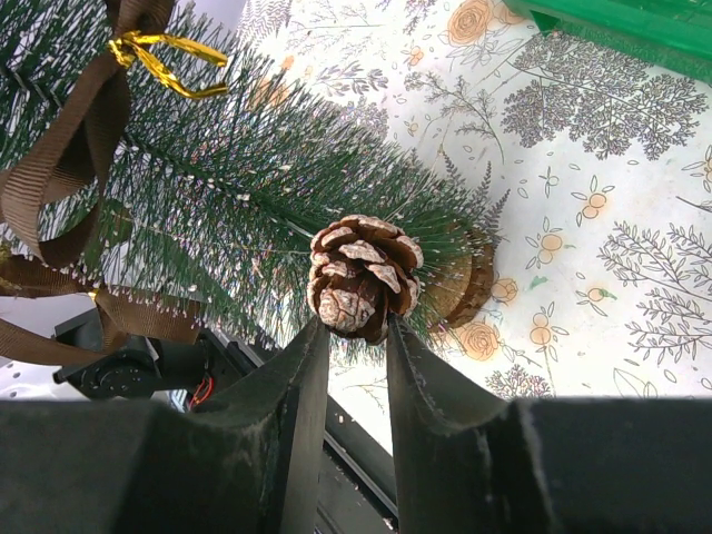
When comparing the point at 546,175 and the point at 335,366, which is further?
the point at 335,366

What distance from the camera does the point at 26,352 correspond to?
171 mm

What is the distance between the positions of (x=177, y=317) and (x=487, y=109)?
266 millimetres

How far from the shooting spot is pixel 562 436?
0.031m

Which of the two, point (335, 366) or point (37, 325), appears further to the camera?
point (37, 325)

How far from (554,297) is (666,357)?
6.8 cm

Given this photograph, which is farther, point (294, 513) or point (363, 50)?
point (363, 50)

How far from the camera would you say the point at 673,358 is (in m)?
0.233

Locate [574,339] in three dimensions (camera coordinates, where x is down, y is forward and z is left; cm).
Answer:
(4.2, 26.6, -13.2)

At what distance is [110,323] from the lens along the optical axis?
0.188m

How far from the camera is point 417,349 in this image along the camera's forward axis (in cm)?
10.9

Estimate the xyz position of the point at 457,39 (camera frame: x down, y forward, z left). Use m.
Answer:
(-0.190, 0.353, -0.080)

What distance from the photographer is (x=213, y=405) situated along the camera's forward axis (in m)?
0.074

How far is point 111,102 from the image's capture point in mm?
106

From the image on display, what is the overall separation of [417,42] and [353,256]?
1.058ft

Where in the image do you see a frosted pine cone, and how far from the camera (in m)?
(362, 276), 0.132 m

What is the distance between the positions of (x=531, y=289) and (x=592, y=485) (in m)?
0.276

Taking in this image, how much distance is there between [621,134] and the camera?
0.265 metres

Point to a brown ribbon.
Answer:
[67, 156]
